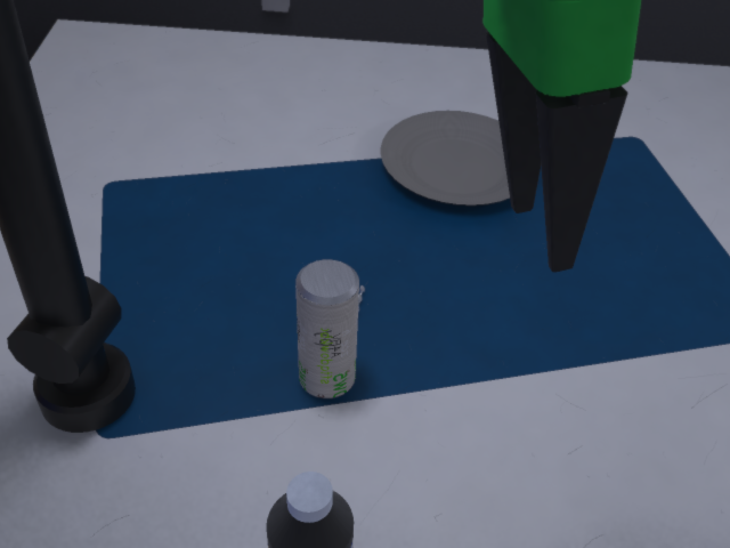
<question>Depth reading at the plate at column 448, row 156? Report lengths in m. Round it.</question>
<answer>1.03 metres.</answer>
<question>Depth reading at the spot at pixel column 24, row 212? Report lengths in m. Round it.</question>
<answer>0.57 metres.</answer>
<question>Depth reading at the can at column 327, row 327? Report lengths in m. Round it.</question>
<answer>0.68 metres.</answer>
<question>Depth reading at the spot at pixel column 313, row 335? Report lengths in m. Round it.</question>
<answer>0.69 metres.</answer>
